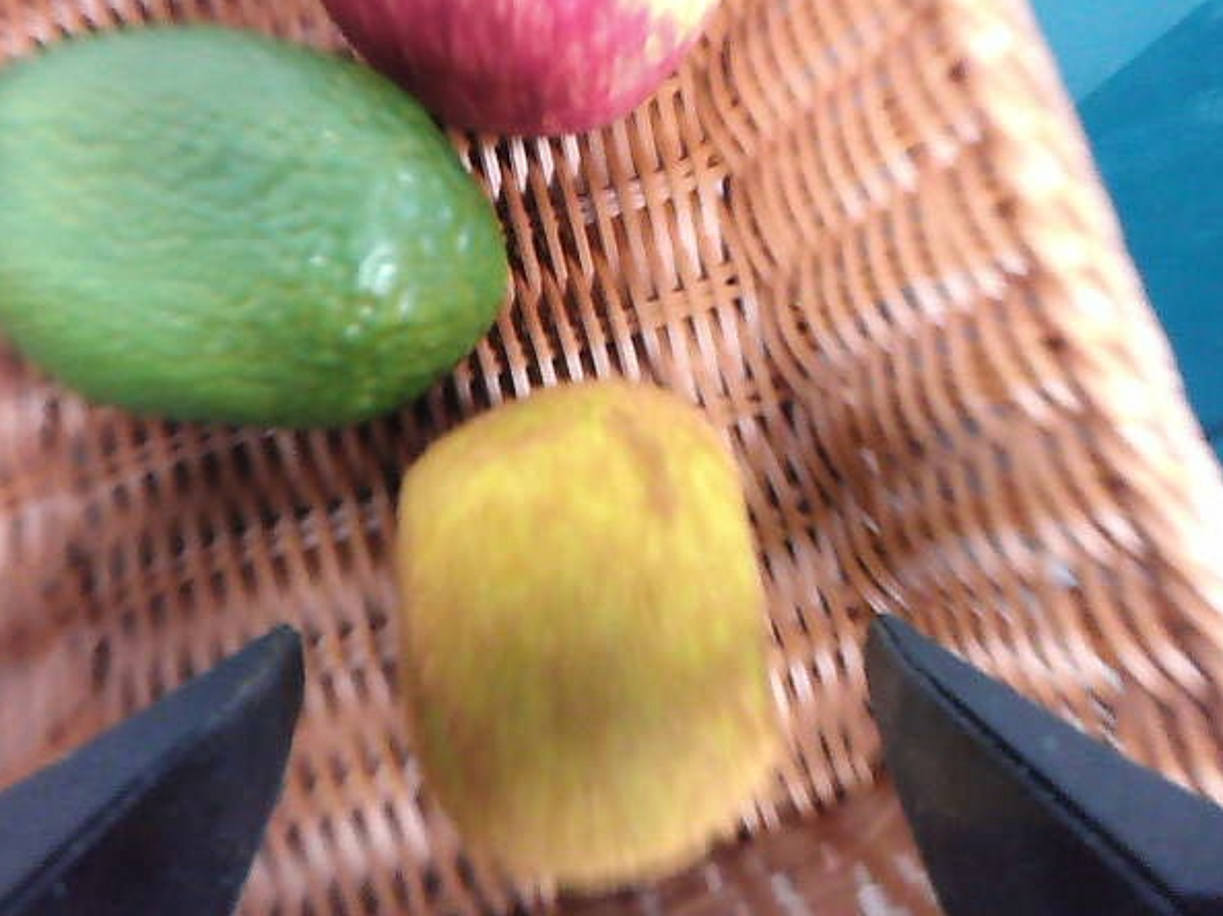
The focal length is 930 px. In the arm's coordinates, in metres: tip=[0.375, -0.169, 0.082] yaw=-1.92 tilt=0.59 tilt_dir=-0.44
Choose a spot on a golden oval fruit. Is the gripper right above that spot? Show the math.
Golden oval fruit: at (584, 638)
Spot straight below the gripper: (596, 647)
Gap right in the image ≈ -0.003 m
Gap up in the image ≈ 0.001 m
Image right, in the arm's axes = (cos(yaw), sin(yaw)) = (cos(-1.92), sin(-1.92)) = (-0.342, -0.940)
Image up, in the arm's axes = (-sin(yaw), cos(yaw)) = (0.940, -0.342)
Move = gap right × image right + gap up × image up = -0.003 × (-0.342, -0.940) + 0.001 × (0.940, -0.342) = (0.002, 0.002) m
Target = tip + move = (0.375, -0.169) + (0.002, 0.002) = (0.377, -0.167) m
Distance to move = √(0.002² + 0.002²) = 0.003 m
Lined up (within 0.02 m)? 0.003 < 0.02, so yes
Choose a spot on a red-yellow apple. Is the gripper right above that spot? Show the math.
Red-yellow apple: at (514, 11)
Spot straight below the gripper: (596, 647)
Gap right in the image ≈ -0.011 m
Gap up in the image ≈ 0.084 m
Image right, in the arm's axes = (cos(yaw), sin(yaw)) = (cos(-1.92), sin(-1.92)) = (-0.342, -0.940)
Image up, in the arm's axes = (-sin(yaw), cos(yaw)) = (0.940, -0.342)
Move = gap right × image right + gap up × image up = -0.011 × (-0.342, -0.940) + 0.084 × (0.940, -0.342) = (0.083, -0.018) m
Target = tip + move = (0.375, -0.169) + (0.083, -0.018) = (0.458, -0.187) m
Distance to move = √(0.083² + (-0.018)²) = 0.085 m
Lined up (within 0.02 m)? 0.085 ≥ 0.02, so no
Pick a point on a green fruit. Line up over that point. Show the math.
Green fruit: at (213, 225)
Spot straight below the gripper: (596, 647)
Gap right in the image ≈ -0.051 m
Gap up in the image ≈ 0.054 m
Image right, in the arm's axes = (cos(yaw), sin(yaw)) = (cos(-1.92), sin(-1.92)) = (-0.342, -0.940)
Image up, in the arm's axes = (-sin(yaw), cos(yaw)) = (0.940, -0.342)
Move = gap right × image right + gap up × image up = -0.051 × (-0.342, -0.940) + 0.054 × (0.940, -0.342) = (0.068, 0.029) m
Target = tip + move = (0.375, -0.169) + (0.068, 0.029) = (0.443, -0.140) m
Distance to move = √(0.068² + 0.029²) = 0.074 m
Lined up already (within 0.02 m)? 0.074 ≥ 0.02, so no
